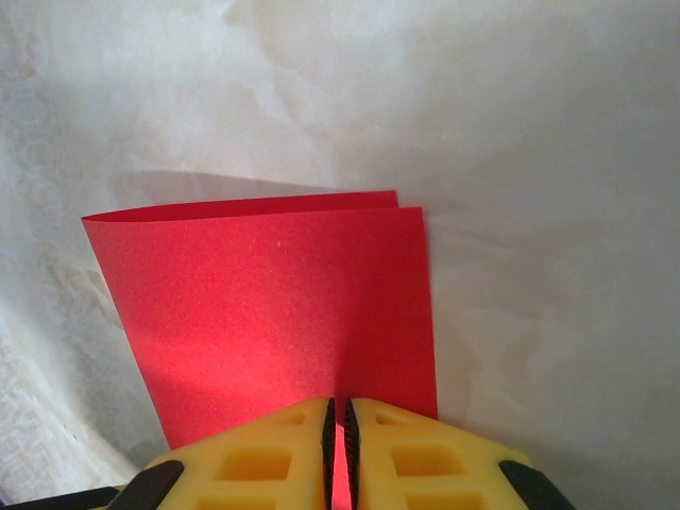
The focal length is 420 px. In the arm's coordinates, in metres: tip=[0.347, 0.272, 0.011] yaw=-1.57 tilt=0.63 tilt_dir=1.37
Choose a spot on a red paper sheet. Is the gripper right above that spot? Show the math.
Red paper sheet: pixel (260, 305)
Going straight down, the gripper lands at: (342, 417)
Gap right in the image ~ -0.019 m
Gap up in the image ~ 0.024 m
Image right, in the arm's axes = (cos(yaw), sin(yaw)) = (cos(-1.57), sin(-1.57)) = (0.001, -1.000)
Image up, in the arm's axes = (-sin(yaw), cos(yaw)) = (1.000, 0.001)
Move = gap right * image right + gap up * image up = -0.019 * (0.001, -1.000) + 0.024 * (1.000, 0.001) = (0.024, 0.019) m
New position = tip + move = (0.347, 0.272) + (0.024, 0.019) = (0.371, 0.291) m
Length of the move = sqrt(0.024**2 + 0.019**2) = 0.031 m
Lined up (within 0.02 m)? 0.031 >= 0.02, so no
